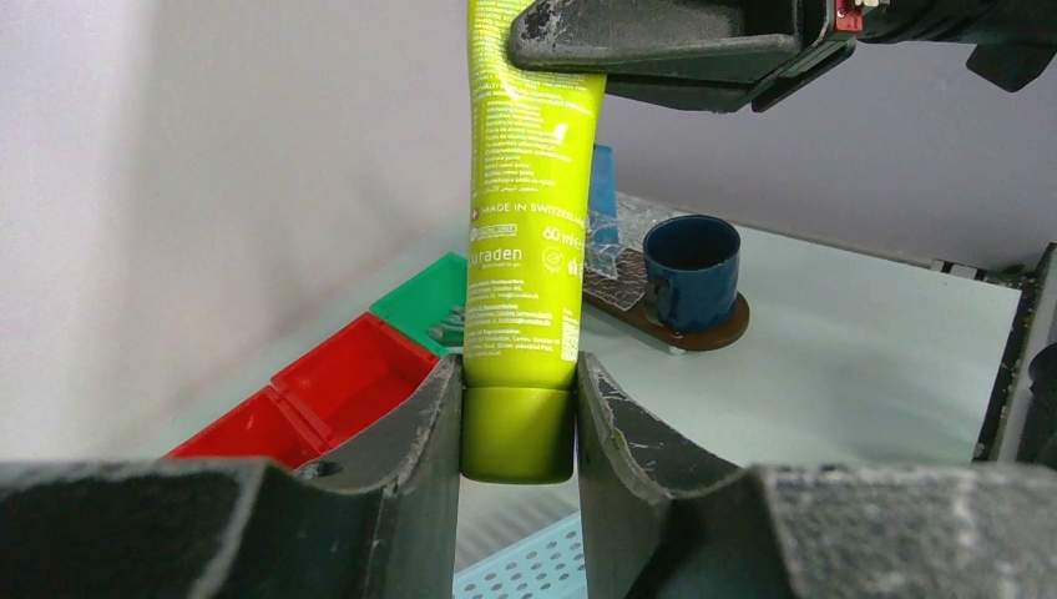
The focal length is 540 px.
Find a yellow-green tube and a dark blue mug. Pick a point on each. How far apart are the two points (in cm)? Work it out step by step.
Yellow-green tube: at (537, 109), depth ≈ 14.6 cm
Dark blue mug: at (692, 246), depth ≈ 54.3 cm
Offset in the image plane ≈ 16.1 cm
Depth offset = 54.3 − 14.6 = 39.7 cm
Total distance = √(offset in the image plane² + depth offset²) = √(16.1² + 39.7²) = 42.8 cm
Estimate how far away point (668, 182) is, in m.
0.826
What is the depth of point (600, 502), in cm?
10.3
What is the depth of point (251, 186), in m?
0.645
